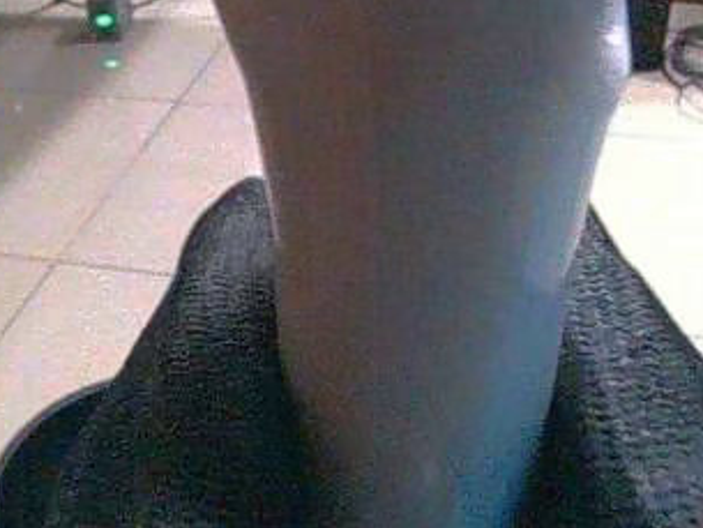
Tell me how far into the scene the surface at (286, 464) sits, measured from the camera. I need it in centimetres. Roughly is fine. The camera is 6cm from the surface at (286, 464).
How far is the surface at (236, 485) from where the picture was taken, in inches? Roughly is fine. 2in.
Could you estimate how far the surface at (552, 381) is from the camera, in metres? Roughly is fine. That's 0.06m.
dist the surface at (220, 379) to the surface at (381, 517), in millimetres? It's about 14mm.
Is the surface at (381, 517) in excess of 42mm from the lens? yes
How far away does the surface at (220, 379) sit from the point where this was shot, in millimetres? Maybe 63mm.
